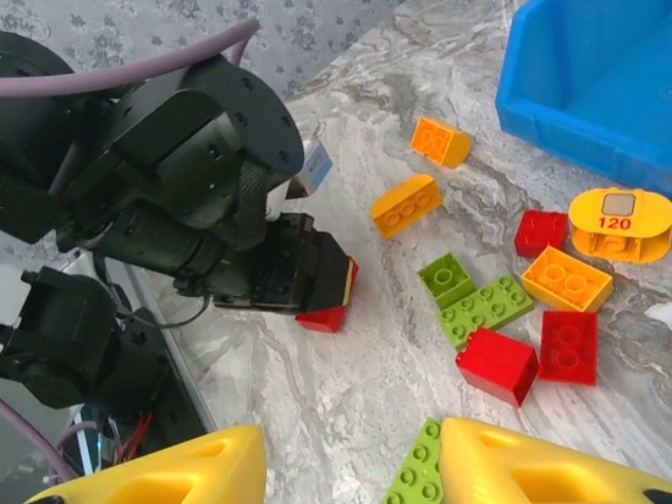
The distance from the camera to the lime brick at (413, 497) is 11.0 inches.
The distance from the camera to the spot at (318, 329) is 15.8 inches.
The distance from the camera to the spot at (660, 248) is 12.3 inches.
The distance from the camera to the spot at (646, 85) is 15.8 inches.
